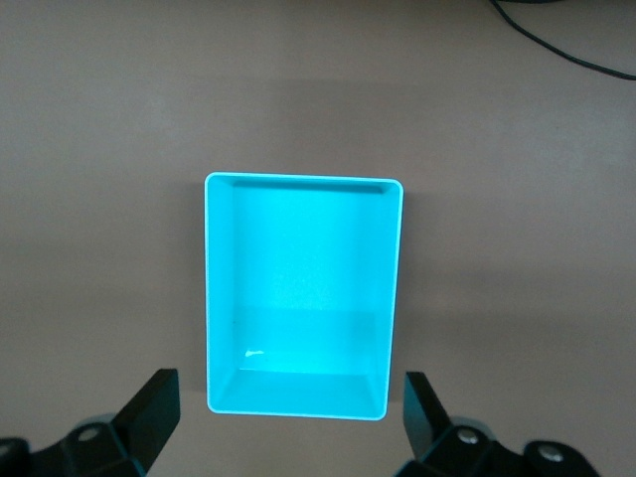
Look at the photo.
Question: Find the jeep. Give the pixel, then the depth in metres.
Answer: I don't see any jeep in this image.

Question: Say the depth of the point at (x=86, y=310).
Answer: Somewhere near 0.587 metres.

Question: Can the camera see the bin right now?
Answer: Yes.

